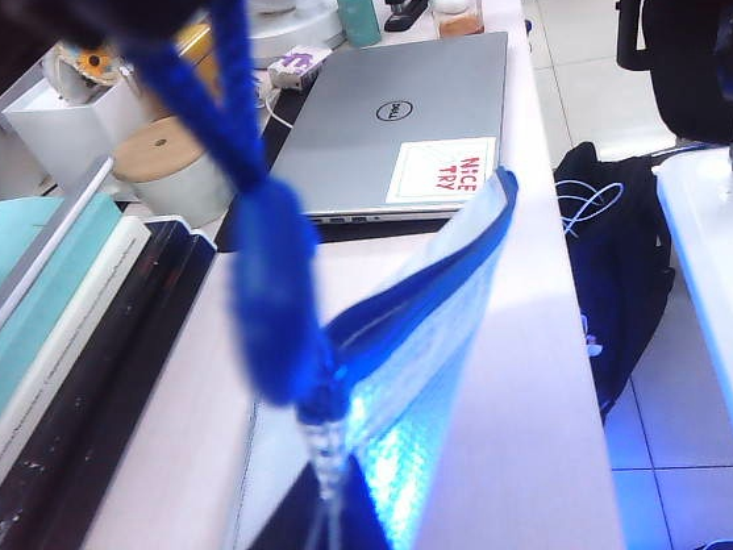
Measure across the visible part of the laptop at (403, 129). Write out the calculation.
True size ~ 22.6 cm
Edges: (286, 139), (501, 122)
Size in pixels = sqrt((501 - 286)**2 + (139 - 122)**2) = 216 px
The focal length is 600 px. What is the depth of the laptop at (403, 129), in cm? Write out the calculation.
Depth = focal length * true size / size in pixels = 600 * 22.6 / 216 = 62.8 cm
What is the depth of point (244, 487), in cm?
37.4
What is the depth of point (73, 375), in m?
0.42
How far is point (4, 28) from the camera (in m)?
0.48
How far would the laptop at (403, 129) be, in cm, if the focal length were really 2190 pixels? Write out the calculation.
Depth = focal length * true size / size in pixels = 2190 * 22.6 / 216 = 229.1 cm
